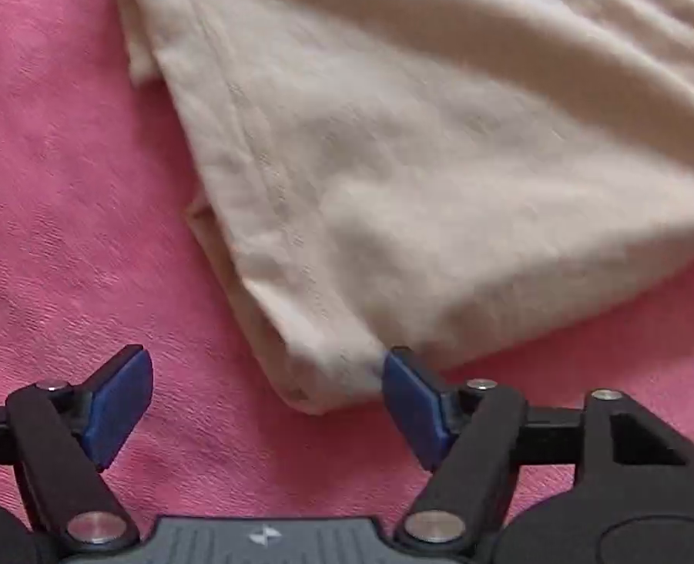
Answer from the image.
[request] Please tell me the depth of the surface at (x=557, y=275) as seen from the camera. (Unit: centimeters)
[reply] That's 18 centimeters.
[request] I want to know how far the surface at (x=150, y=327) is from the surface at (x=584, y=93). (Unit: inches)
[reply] ~7 inches
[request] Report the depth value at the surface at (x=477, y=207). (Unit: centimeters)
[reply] I'd estimate 18 centimeters.
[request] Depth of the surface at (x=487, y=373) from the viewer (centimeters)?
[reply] I'd estimate 18 centimeters.
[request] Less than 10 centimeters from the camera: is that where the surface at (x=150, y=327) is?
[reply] No.
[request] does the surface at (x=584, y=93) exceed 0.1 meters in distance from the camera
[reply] Yes.
